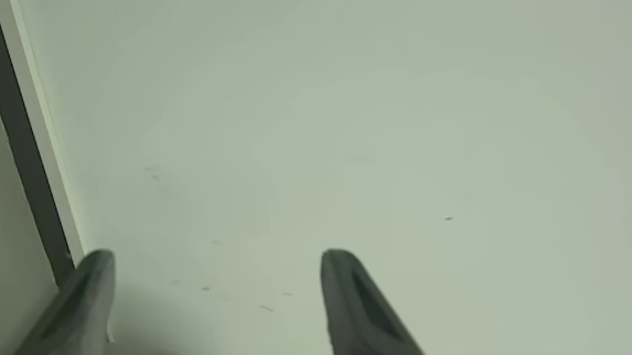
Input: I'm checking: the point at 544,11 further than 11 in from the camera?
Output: Yes
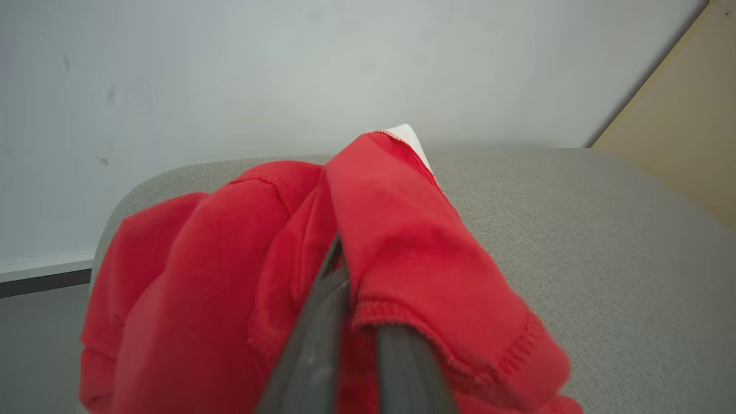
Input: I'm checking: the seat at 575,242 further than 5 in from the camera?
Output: Yes
